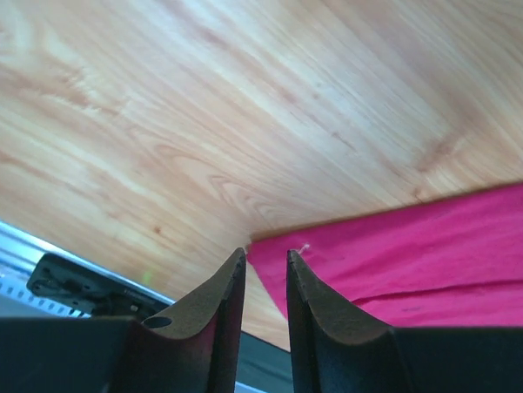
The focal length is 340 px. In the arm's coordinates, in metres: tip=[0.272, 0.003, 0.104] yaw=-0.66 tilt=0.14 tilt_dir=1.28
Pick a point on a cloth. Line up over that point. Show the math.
Cloth: pixel (452, 261)
Where the gripper would land: (274, 141)
Offset right in the picture ≈ 0.153 m
Offset up in the picture ≈ -0.105 m
Picture right, in the arm's axes = (cos(yaw), sin(yaw)) = (cos(-0.66), sin(-0.66)) = (0.790, -0.613)
Picture up, in the arm's axes = (-sin(yaw), cos(yaw)) = (0.613, 0.790)
Move = offset right × picture right + offset up × picture up = 0.153 × (0.790, -0.613) + (-0.105) × (0.613, 0.790) = (0.057, -0.177) m
Goal = tip + move = (0.272, 0.003) + (0.057, -0.177) = (0.329, -0.174) m
Length of the move = √(0.057² + (-0.177)²) = 0.186 m
Lined up before the move (within 0.02 m)? 0.186 ≥ 0.02, so no
